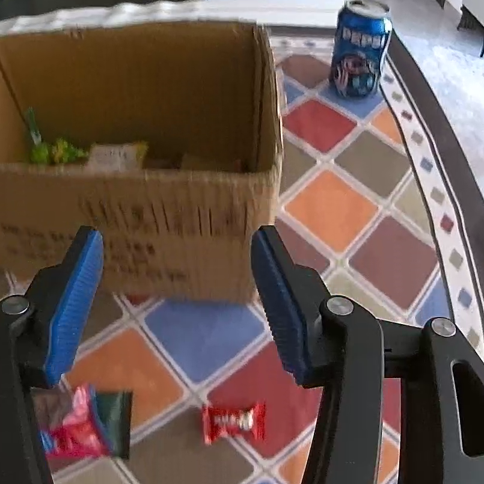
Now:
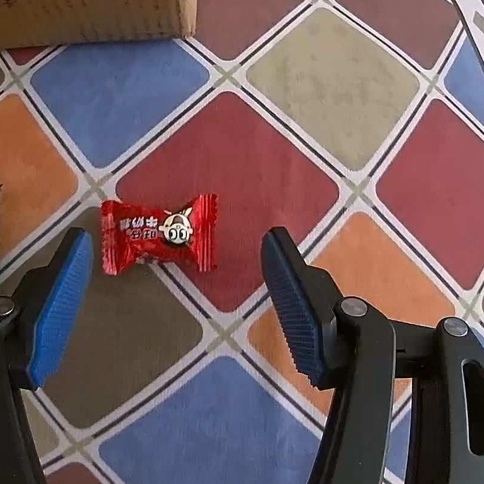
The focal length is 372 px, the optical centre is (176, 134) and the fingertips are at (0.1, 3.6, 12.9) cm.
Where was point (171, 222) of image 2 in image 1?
[243, 418]
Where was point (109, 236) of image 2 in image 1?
[207, 426]
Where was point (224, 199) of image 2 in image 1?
[270, 403]
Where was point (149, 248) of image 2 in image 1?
[228, 430]
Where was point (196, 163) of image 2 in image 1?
[256, 382]
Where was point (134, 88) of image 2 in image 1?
[218, 334]
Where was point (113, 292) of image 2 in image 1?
[204, 452]
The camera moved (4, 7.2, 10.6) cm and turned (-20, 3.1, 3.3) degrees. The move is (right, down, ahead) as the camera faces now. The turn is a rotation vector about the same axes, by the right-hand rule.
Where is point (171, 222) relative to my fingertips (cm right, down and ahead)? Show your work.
In image 1: (243, 418)
Lens distortion: too large to triangulate
Depth by eye ~ 12.2 cm
Right of the camera = (x - centre x) * depth / focal length = (171 - 176) * 12.2 / 372 = -0.2 cm
Down from the camera = (y - centre y) * depth / focal length = (222 - 134) * 12.2 / 372 = 2.9 cm
Offset = (right, down, depth) - fingertips = (-0.2, 2.9, 12.2) - (0.1, 3.6, 12.9) = (-0.3, -0.7, -0.7) cm
If I closed now, would that point be between the fingertips? yes
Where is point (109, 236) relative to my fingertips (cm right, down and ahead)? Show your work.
In image 1: (207, 426)
Lens distortion: too large to triangulate
Depth by eye ~ 12.2 cm
Right of the camera ~ -2.3 cm
Down from the camera ~ 3.5 cm
Offset = (right, down, depth) - fingertips = (-2.3, 3.5, 12.2) - (0.1, 3.6, 12.9) = (-2.4, -0.1, -0.7) cm
If I closed now, would that point be between the fingertips? maybe
